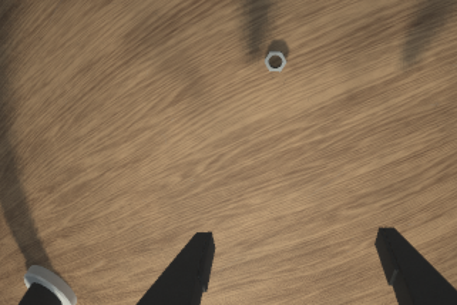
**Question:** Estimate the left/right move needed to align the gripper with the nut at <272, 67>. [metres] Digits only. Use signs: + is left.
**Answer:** 0.013

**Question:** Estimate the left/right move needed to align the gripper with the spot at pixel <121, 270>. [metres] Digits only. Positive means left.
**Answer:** 0.187

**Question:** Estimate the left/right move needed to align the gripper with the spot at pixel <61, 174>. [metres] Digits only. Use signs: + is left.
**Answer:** 0.218

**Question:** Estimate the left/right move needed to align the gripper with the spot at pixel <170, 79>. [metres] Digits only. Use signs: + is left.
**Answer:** 0.086

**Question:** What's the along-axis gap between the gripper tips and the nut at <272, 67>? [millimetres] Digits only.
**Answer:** 77

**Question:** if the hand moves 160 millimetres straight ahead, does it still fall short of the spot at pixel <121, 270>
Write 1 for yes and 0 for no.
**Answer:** 0

